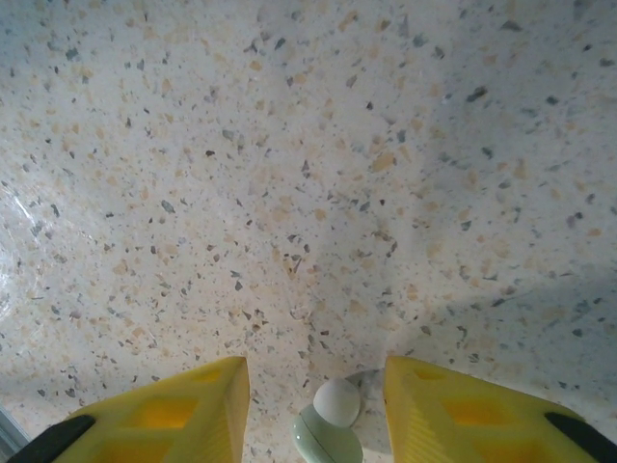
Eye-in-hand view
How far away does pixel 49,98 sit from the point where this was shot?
It's about 0.105 metres away.

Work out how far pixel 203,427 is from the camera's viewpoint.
Looks like 0.060 metres.

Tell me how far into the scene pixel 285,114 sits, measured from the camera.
Around 0.092 metres.

